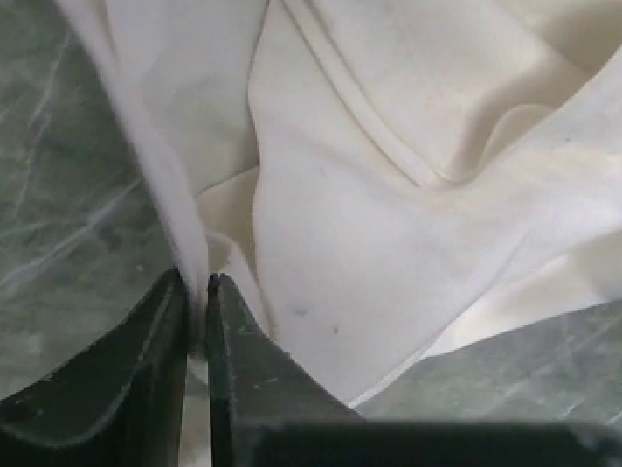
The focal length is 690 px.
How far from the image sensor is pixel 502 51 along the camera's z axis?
18.7cm

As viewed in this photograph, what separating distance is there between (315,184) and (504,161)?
2.18 inches

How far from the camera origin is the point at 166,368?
0.12m

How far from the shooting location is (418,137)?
19.2 centimetres

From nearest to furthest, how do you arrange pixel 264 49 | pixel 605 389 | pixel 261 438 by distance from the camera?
1. pixel 261 438
2. pixel 264 49
3. pixel 605 389

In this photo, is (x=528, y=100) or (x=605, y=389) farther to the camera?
(x=605, y=389)

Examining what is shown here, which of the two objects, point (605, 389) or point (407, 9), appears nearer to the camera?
point (407, 9)

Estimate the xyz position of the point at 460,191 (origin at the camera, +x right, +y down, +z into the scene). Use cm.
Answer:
(4.2, -1.2, 20.3)

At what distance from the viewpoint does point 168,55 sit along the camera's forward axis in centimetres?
16.1

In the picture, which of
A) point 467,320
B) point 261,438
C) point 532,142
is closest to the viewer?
point 261,438

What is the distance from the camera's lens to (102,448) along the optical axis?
69 millimetres

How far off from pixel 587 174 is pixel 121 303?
147 mm

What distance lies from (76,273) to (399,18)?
0.11 m

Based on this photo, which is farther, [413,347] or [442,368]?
[442,368]

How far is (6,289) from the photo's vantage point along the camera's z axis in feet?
0.58

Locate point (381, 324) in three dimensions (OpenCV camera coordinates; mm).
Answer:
(20, 26, 205)

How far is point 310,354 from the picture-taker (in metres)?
0.21

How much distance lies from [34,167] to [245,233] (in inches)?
2.34

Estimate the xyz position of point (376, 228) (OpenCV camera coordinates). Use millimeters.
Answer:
(18, -2, 196)

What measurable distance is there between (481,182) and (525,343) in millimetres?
119

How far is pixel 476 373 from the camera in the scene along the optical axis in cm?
29.6

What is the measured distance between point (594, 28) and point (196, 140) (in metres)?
0.11

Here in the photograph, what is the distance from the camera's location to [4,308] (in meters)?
0.18
